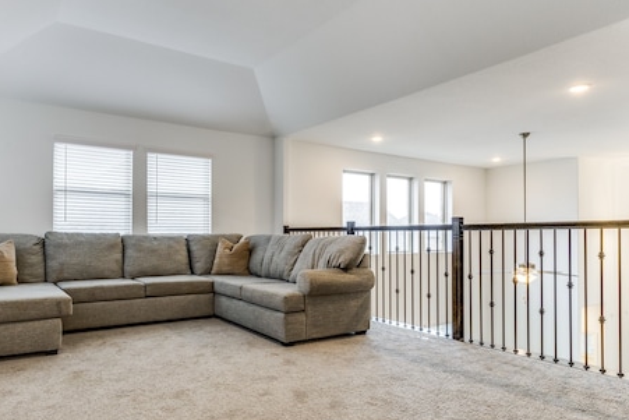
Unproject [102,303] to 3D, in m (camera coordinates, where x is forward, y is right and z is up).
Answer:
(3.95, -2.06, -0.91)

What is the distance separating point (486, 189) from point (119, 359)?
319 inches

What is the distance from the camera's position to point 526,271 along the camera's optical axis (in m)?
4.83

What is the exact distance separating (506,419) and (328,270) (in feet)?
6.35

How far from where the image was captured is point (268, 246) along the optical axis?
4991 mm

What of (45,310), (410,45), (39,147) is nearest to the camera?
(45,310)

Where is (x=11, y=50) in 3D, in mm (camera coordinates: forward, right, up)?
(4000, -2893, 1511)

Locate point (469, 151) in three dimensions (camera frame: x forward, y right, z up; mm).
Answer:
(7461, 2576, 961)

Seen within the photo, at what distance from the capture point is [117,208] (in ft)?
17.0

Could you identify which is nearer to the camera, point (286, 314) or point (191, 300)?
point (286, 314)

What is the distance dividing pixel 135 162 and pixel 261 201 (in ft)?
6.13

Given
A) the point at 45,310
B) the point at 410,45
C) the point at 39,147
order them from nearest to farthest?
the point at 45,310
the point at 410,45
the point at 39,147

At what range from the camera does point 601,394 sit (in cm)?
253

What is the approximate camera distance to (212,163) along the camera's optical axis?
5974mm

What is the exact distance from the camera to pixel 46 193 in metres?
4.70

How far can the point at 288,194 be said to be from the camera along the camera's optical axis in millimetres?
6385

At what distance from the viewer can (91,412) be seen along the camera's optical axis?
82.1 inches

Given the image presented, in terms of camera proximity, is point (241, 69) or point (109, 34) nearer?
point (109, 34)

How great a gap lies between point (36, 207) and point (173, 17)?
263 centimetres

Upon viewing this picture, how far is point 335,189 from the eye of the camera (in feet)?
22.9

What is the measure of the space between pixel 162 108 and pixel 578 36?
4259mm

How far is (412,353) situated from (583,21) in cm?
268
